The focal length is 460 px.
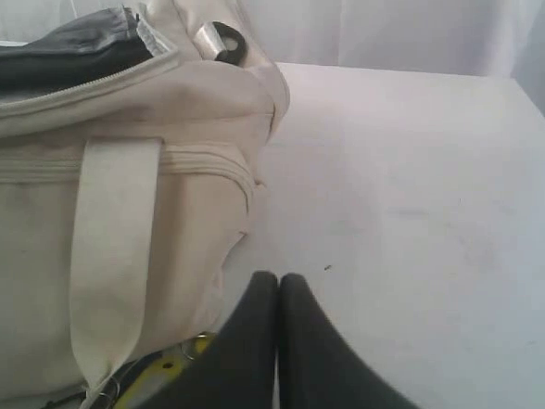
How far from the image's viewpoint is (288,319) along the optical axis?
0.305ft

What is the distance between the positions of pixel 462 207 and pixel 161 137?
292 millimetres

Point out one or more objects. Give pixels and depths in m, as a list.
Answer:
- bag (122, 169): 0.236 m
- webbing handle (108, 262): 0.227 m
- key tags (155, 377): 0.265 m

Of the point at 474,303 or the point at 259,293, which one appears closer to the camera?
the point at 259,293

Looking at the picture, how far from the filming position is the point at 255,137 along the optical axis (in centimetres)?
27.8

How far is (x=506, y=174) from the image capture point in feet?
1.523

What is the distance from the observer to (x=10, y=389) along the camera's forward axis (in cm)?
24.8

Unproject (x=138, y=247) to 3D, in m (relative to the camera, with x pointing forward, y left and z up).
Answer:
(0.229, 0.066, -0.021)

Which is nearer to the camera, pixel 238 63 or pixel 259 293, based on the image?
pixel 259 293

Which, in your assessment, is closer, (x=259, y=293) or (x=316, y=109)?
(x=259, y=293)

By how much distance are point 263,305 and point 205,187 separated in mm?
160

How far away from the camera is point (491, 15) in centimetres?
70.5

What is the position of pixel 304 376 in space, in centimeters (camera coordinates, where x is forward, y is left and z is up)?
(7.4, -0.5, -2.7)

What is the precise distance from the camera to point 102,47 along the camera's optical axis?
413 millimetres

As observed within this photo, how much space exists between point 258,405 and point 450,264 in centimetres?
33.1

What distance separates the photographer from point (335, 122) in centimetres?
54.4

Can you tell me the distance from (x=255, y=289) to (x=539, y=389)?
25.9cm

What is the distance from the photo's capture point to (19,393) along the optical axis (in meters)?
0.253
